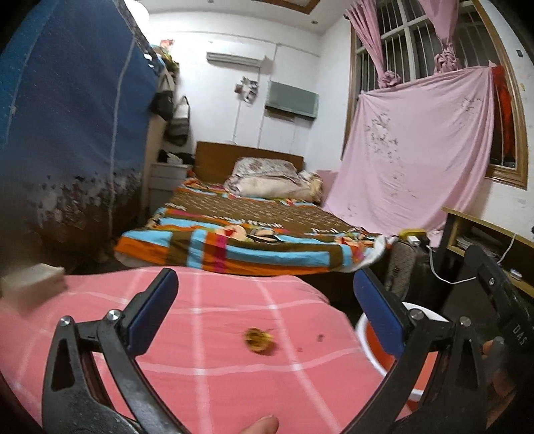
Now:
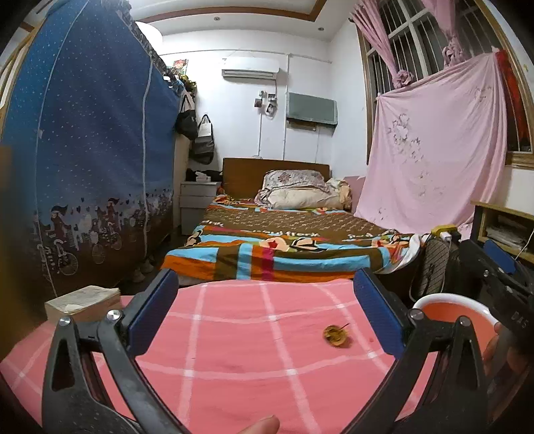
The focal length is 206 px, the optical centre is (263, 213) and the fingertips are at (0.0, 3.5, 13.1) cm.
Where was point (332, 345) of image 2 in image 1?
[251, 350]
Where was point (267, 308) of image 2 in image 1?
[194, 300]
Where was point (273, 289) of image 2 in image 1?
[207, 280]
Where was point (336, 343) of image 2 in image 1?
[256, 349]
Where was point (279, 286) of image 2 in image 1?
[215, 278]
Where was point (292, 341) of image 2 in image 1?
[211, 339]
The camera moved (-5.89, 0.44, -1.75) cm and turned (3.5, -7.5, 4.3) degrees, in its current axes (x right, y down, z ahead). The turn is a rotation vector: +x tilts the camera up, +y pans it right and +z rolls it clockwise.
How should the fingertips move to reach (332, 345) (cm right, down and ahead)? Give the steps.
Same point in image 1: (251, 350)
Lens distortion: too large to triangulate
Depth ~ 19.8 cm
Right of the camera ~ 8.2 cm
Down from the camera ~ 15.8 cm
From the fingertips = (right, down, depth) - fingertips = (8.2, 15.8, 19.8) - (0.0, 3.5, 13.1) = (8.2, 12.3, 6.7) cm
Between the fingers? no
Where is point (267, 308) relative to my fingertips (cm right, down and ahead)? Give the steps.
Same point in image 1: (194, 300)
Lens distortion: too large to triangulate
Depth ~ 28.3 cm
Right of the camera ~ 0.6 cm
Down from the camera ~ 14.3 cm
From the fingertips = (right, down, depth) - fingertips = (0.6, 14.3, 28.3) - (0.0, 3.5, 13.1) = (0.6, 10.8, 15.2) cm
Between the fingers? no
